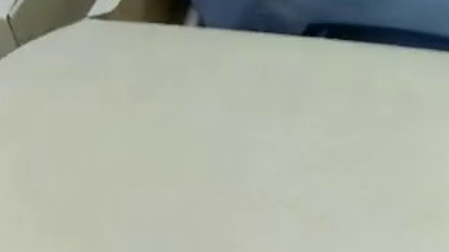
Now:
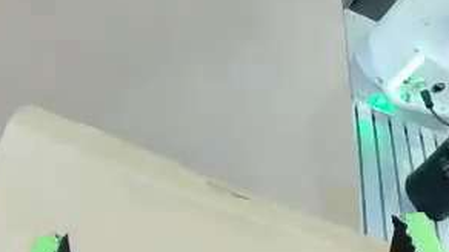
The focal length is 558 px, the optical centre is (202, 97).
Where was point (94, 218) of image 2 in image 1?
out of view
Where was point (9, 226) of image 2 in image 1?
out of view
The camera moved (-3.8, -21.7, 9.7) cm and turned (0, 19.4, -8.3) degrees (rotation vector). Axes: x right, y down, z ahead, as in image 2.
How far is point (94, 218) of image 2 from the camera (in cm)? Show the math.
Same point in image 1: out of view, so can't triangulate
Estimated depth: about 35.9 cm
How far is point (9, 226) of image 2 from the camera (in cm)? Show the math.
Same point in image 1: out of view, so can't triangulate
Estimated depth: about 33.4 cm
